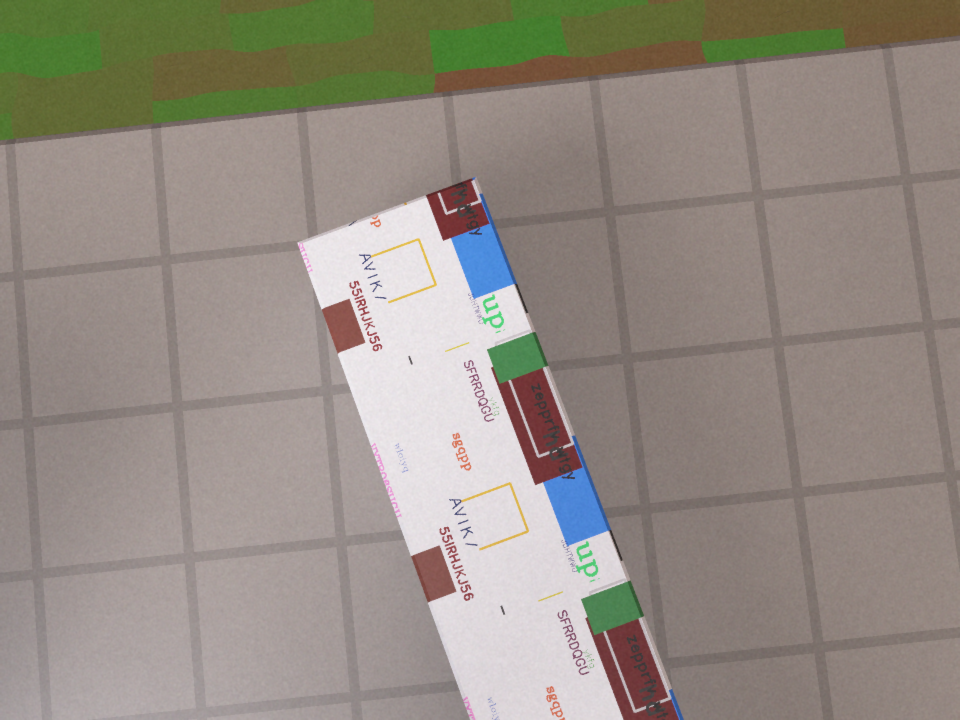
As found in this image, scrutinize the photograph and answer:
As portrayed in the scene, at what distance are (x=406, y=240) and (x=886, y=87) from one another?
0.433ft

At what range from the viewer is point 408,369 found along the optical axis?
1.158 ft

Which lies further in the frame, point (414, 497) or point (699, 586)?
point (699, 586)

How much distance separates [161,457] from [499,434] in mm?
91

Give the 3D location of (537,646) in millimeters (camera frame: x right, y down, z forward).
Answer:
(12, 62, 344)

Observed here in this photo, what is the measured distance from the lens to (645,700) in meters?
0.341

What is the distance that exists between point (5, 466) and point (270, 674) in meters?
0.083

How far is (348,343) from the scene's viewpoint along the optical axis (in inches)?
13.94

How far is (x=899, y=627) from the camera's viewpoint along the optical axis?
379 mm

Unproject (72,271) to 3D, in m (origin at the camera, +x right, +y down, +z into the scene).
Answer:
(-0.102, -0.022, 0.396)

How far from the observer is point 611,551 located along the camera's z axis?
34.6 centimetres

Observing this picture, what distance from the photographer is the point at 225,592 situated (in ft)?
1.259

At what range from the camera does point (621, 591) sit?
0.345 m

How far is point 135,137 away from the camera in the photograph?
40.1cm

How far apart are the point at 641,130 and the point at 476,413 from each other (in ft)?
0.306

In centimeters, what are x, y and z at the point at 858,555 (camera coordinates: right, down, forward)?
(9.1, 4.7, 38.1)

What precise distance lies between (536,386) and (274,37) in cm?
104.0

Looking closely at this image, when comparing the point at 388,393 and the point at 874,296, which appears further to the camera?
the point at 874,296

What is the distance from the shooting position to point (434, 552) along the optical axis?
1.139ft
